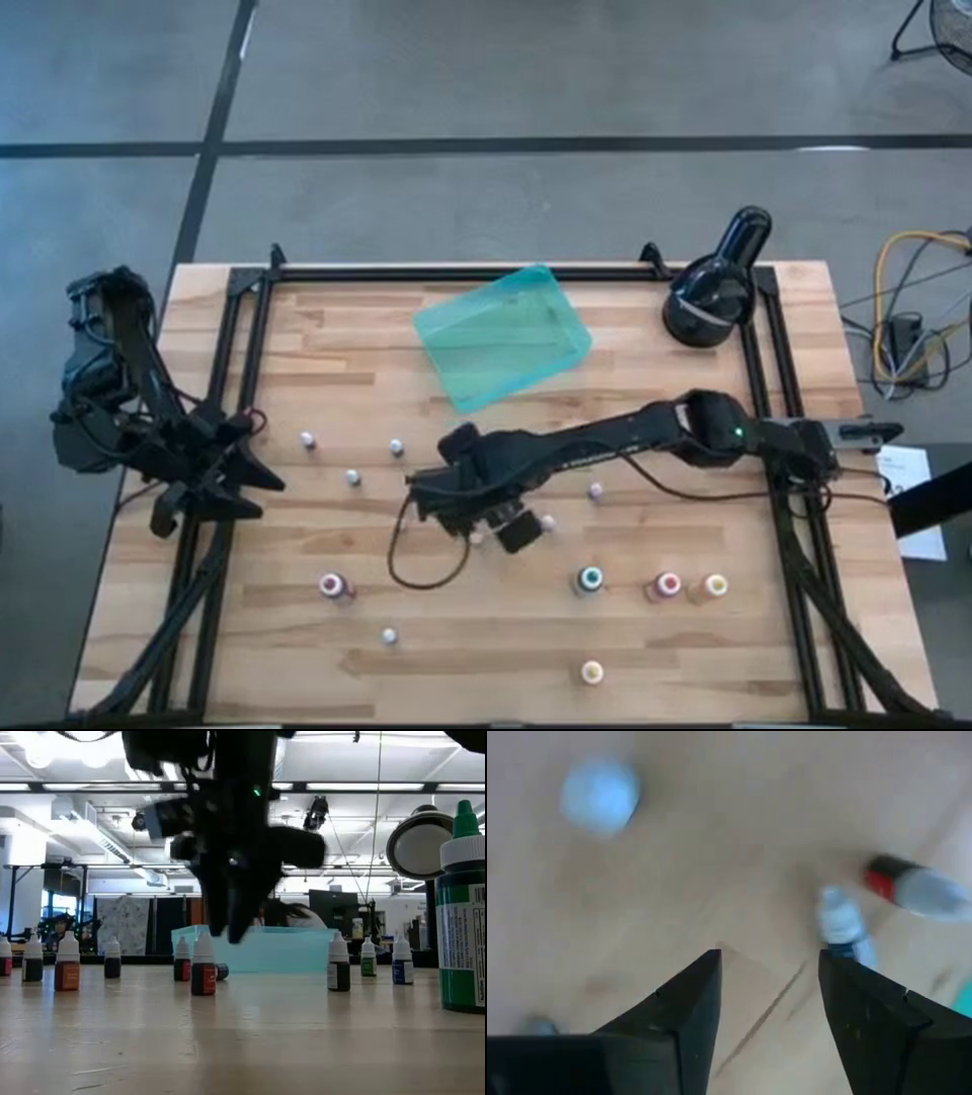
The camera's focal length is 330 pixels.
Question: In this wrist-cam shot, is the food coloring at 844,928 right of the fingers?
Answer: Yes

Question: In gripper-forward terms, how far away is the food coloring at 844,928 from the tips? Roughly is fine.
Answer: 44 mm

